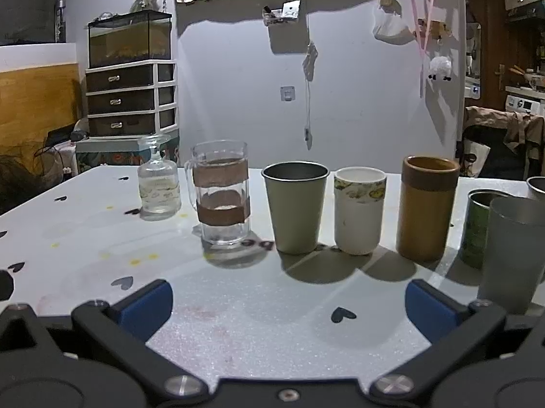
> how far the olive metal cup at (295, 207) from the brown cylinder cup at (428, 207)
No need to be exact.
15 cm.
> longest dimension the olive metal cup at (295, 207)
No need to be exact.
12 cm.
> Can you estimate how wide the olive metal cup at (295, 207) actually is? No need to be exact.
6 cm.
> Can you measure the green cup at (478, 225) to the grey cup at (522, 252)? No need to be exact.
12 cm.
> Can I get the width of the white patterned cup at (359, 210)? No need to be exact.
6 cm.
> how big is the white patterned cup at (359, 210) lengthwise
No need to be exact.
11 cm.
> What's farther from the viewpoint: the green cup at (478, 225) or the grey cup at (522, 252)?
The green cup.
